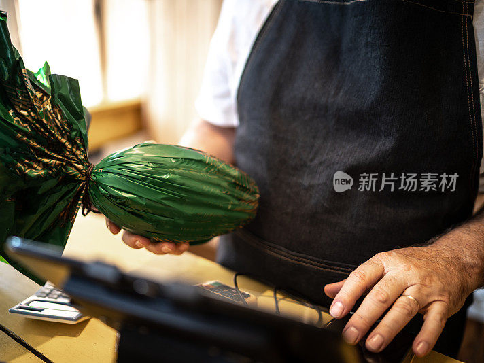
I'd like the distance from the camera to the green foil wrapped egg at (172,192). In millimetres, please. The green foil wrapped egg at (172,192) lies at roughly 592 millimetres from the camera.
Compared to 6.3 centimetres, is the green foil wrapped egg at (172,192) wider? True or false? True
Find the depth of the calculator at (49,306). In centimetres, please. From the viewpoint of this photo, the calculator at (49,306) is 60.0 centimetres away.
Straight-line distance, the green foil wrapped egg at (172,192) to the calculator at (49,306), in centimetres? The distance separating the green foil wrapped egg at (172,192) and the calculator at (49,306) is roughly 20.3 centimetres.
